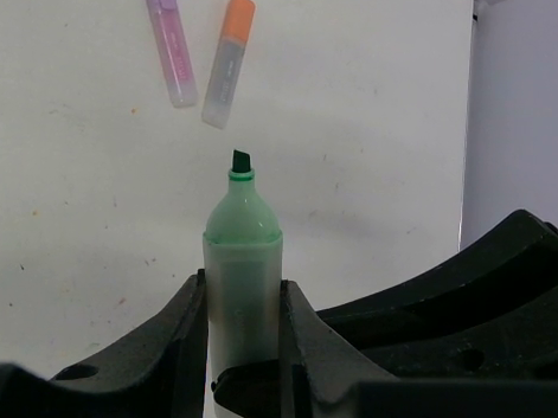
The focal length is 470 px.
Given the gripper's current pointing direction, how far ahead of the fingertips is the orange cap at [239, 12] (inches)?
12.9
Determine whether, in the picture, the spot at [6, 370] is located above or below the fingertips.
below
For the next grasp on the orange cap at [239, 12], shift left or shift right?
left
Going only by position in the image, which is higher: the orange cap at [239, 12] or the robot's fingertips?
the orange cap at [239, 12]
